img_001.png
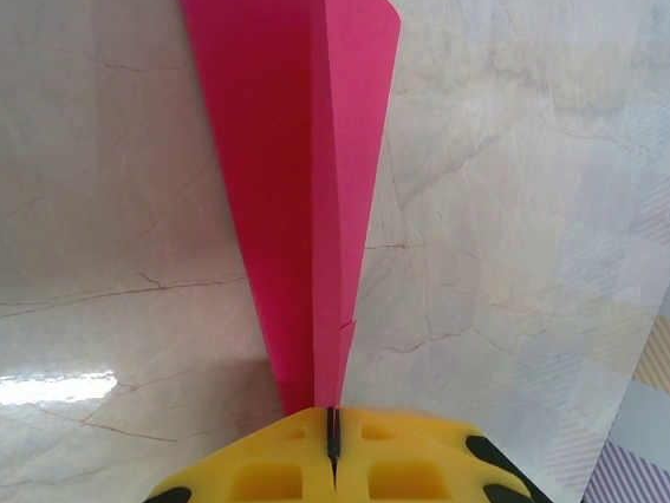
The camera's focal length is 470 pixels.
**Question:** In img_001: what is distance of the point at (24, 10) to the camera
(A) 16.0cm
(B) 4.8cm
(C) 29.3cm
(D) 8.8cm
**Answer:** D

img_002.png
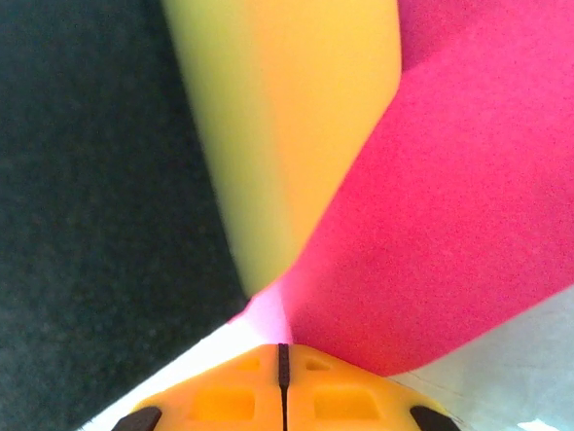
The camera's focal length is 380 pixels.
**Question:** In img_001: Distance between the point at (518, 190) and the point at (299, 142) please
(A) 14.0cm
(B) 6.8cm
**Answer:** A

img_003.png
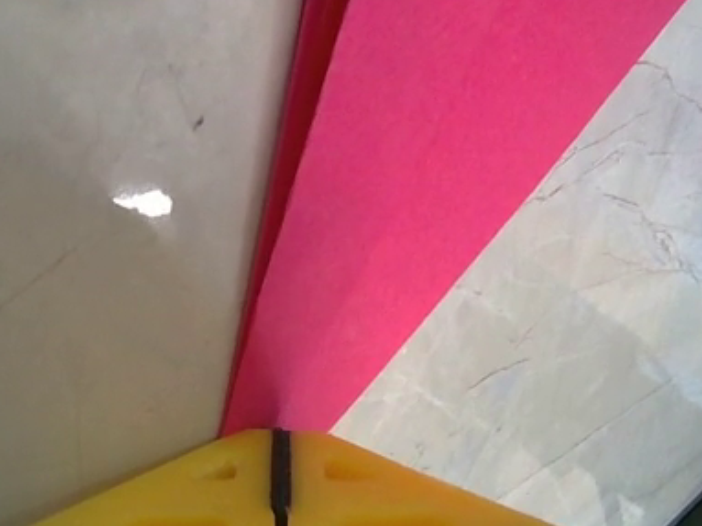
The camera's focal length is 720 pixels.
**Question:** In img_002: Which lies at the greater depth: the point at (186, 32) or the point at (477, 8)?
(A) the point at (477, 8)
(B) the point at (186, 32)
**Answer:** A

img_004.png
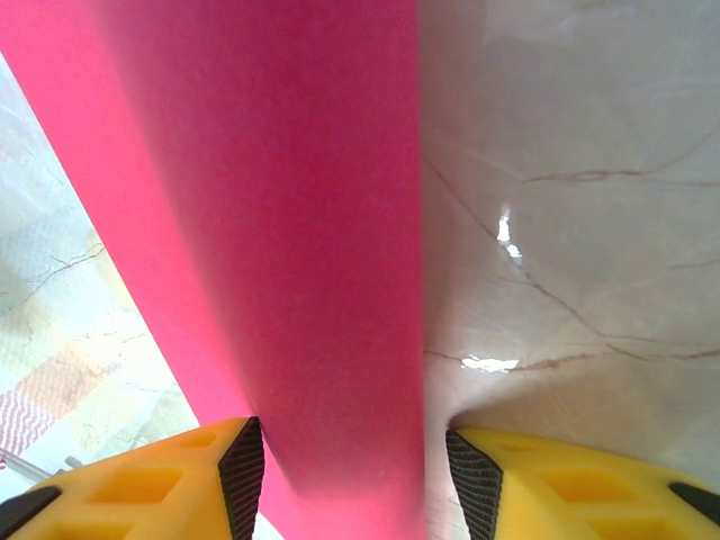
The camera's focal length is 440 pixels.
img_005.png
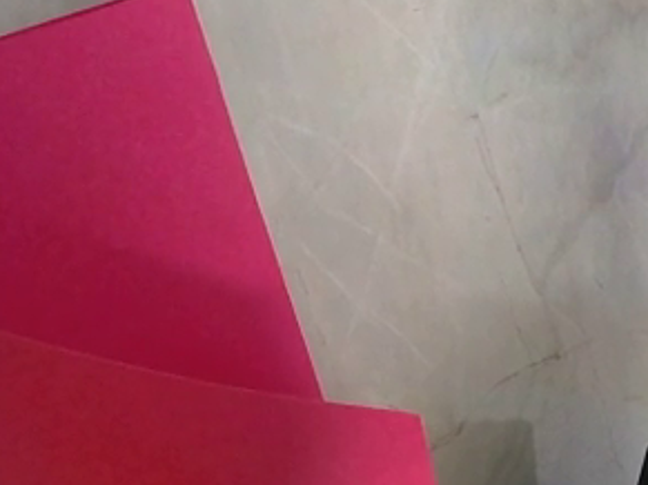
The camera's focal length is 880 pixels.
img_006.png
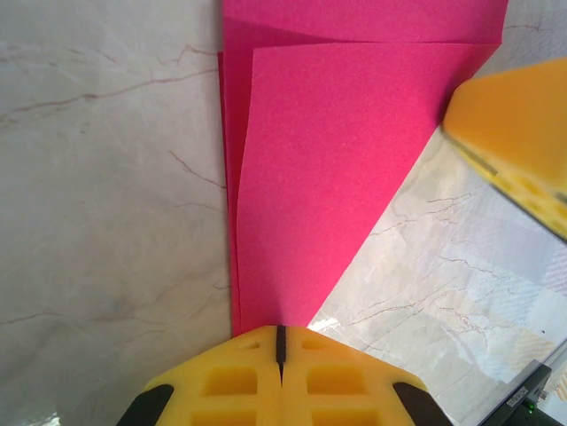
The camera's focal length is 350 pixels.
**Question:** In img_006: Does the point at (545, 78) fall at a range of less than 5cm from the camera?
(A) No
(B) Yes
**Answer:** A

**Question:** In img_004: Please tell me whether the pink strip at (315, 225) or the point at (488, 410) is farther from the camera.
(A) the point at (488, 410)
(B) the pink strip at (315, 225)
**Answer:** A

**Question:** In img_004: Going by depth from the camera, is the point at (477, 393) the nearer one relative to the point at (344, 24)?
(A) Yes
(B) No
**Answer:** B

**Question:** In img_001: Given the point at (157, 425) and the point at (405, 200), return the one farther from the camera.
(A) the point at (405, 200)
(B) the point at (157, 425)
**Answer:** A

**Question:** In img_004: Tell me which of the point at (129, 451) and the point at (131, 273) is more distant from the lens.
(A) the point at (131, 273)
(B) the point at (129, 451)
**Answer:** A

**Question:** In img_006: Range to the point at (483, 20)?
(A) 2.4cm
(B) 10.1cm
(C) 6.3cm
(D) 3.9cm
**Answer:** B

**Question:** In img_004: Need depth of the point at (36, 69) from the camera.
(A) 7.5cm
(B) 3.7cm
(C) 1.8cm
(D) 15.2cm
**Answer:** A

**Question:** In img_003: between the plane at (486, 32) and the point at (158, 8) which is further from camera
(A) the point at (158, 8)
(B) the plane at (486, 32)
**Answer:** B

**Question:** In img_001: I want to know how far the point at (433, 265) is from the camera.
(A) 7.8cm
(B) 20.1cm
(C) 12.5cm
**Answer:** B

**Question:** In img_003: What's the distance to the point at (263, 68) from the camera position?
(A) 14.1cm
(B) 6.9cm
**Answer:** B

